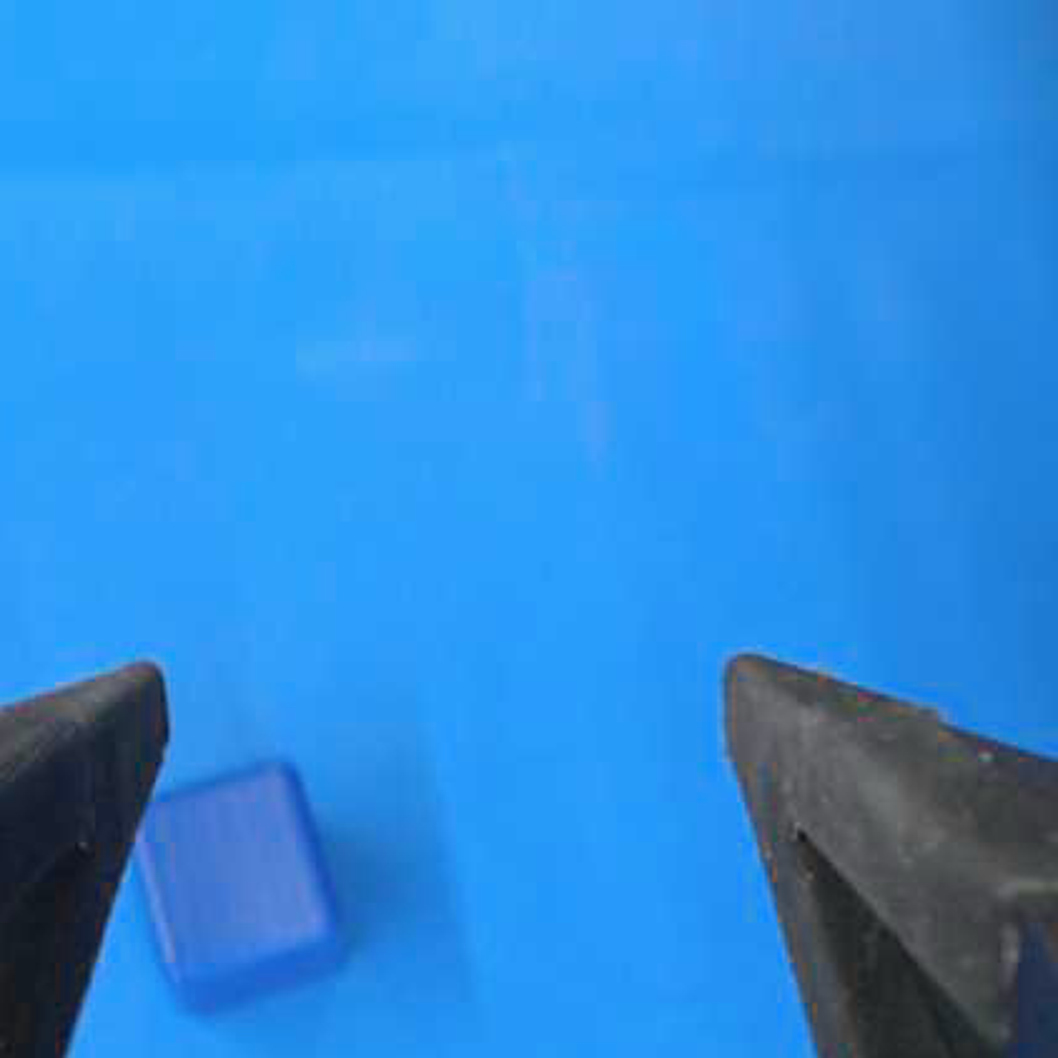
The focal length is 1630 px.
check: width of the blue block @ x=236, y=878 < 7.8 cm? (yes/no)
yes
